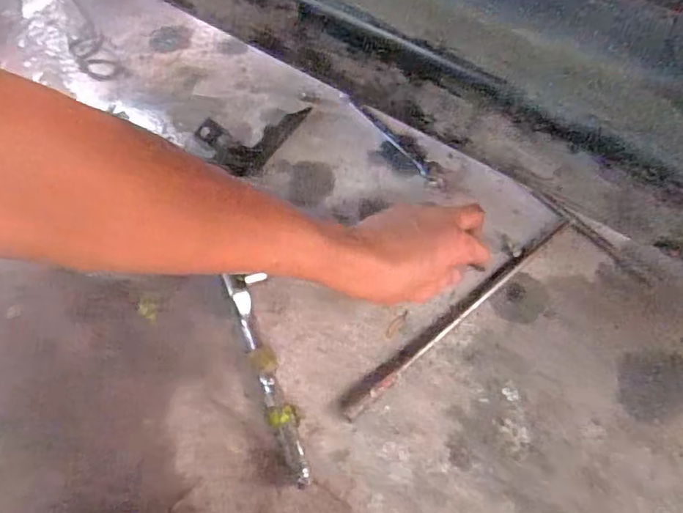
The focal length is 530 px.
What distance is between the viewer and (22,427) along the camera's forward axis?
0.430 metres

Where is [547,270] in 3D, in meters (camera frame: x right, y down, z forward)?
(0.191, 0.013, 0.492)

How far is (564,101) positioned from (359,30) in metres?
0.066

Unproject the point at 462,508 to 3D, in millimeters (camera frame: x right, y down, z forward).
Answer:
(88, 184, 389)

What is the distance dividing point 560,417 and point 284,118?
40.5cm

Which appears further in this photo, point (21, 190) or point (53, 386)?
point (53, 386)

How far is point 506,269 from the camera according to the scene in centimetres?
49.0

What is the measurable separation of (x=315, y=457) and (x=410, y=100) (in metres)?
0.314

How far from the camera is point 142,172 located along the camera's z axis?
0.854 ft

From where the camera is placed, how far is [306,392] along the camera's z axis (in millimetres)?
434

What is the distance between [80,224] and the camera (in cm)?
24.9

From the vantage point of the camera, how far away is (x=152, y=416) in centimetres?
43.1

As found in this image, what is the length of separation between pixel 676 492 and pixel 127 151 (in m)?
0.438

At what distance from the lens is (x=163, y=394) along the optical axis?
439 mm

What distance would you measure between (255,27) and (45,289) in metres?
0.396

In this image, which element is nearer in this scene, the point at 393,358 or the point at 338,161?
the point at 393,358

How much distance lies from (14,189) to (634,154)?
0.234m

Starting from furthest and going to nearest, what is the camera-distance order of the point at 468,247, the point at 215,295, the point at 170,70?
the point at 170,70, the point at 215,295, the point at 468,247

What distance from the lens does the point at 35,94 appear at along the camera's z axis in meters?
0.229

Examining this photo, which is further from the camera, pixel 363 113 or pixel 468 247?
pixel 363 113

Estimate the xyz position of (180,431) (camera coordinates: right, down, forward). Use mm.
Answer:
(-128, 140, 424)

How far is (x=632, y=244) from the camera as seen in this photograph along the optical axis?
504mm

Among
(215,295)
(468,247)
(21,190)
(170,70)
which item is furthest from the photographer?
(170,70)
